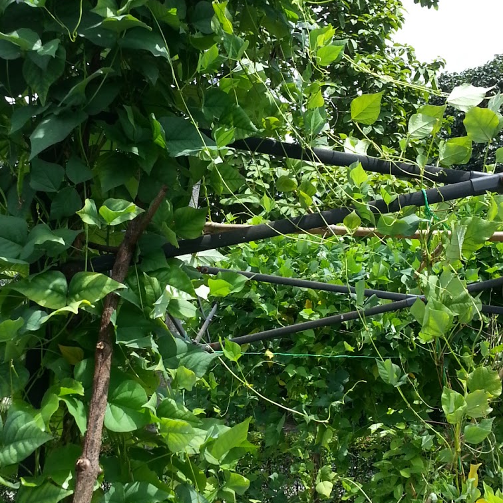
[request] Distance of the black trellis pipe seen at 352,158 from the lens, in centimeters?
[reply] Roughly 180.7cm.
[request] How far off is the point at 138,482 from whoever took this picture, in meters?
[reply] 1.474m or so.
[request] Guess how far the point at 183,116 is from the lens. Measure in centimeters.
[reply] Estimated at 157.6cm.
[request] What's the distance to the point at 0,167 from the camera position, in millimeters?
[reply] About 1569mm.
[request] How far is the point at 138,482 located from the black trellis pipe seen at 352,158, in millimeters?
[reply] It's about 724mm.
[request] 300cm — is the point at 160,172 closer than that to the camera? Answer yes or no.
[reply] Yes
